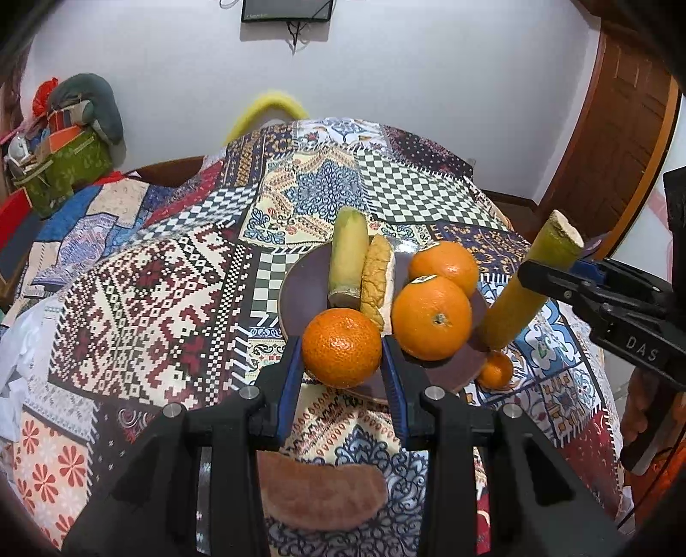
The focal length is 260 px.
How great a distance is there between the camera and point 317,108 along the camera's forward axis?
114.0 cm

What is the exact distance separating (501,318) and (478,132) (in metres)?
1.673

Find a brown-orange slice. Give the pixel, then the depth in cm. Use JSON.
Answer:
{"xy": [321, 492], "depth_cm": 11.2}

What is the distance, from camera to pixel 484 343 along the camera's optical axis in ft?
0.645

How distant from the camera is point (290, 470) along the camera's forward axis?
0.123m

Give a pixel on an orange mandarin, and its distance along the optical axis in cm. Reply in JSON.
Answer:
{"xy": [341, 346], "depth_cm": 10.1}

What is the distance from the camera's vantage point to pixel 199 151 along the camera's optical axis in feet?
3.779

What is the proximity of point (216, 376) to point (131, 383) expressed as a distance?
0.075 metres

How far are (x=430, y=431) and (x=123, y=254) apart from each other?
0.324 m

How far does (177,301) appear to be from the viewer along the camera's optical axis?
192 millimetres

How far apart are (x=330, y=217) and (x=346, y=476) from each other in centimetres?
29.2

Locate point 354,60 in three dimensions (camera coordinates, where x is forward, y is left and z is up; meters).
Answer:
(0.958, -0.050, 1.048)

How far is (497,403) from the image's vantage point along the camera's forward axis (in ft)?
0.571

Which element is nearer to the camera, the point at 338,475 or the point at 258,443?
the point at 258,443

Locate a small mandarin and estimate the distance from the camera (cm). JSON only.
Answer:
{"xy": [497, 370], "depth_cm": 17.7}

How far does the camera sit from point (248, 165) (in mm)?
440

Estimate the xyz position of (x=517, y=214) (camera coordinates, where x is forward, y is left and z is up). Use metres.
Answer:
(1.727, -1.382, 0.497)

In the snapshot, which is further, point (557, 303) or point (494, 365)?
point (557, 303)

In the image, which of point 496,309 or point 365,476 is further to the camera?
point 496,309

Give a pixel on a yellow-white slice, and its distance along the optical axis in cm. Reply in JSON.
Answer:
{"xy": [377, 279], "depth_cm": 19.3}

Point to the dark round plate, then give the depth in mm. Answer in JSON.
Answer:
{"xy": [300, 282], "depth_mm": 234}

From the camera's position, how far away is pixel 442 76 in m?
1.045
